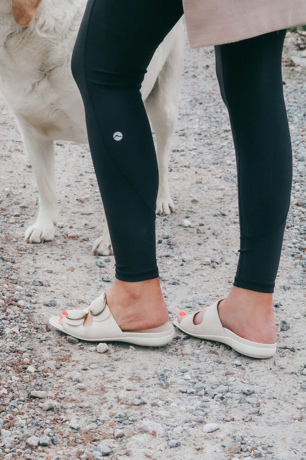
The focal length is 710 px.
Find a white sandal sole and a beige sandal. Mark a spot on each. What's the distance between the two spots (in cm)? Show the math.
White sandal sole: at (130, 335), depth ≈ 137.6 cm
Beige sandal: at (109, 327), depth ≈ 137.6 cm
Difference across the image ≈ 4.4 cm
Depth difference = 137.6 - 137.6 = 0.0 cm
Distance = √(difference across the image² + depth difference²) = √(4.4² + 0.0²) = 4.4 cm
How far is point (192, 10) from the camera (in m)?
1.110
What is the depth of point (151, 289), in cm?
133.8
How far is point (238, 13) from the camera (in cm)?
112.1
